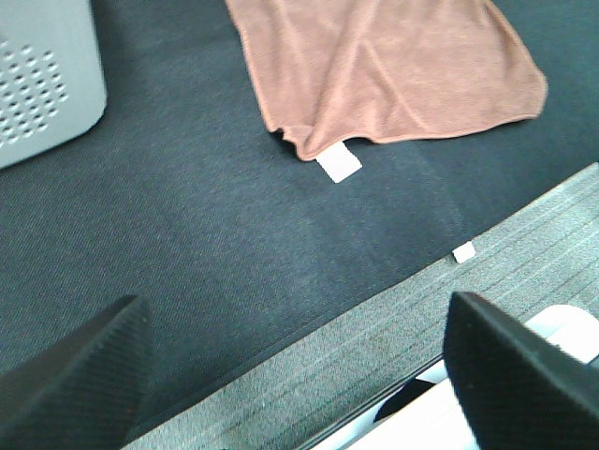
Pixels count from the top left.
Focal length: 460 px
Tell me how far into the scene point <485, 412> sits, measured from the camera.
4.0 inches

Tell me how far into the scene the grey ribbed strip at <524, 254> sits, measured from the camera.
50.6 inches

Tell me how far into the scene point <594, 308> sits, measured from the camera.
49.3 inches

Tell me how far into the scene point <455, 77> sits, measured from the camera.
19.6 inches

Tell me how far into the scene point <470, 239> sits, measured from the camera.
16.4 inches

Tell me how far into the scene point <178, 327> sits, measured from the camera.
12.9 inches

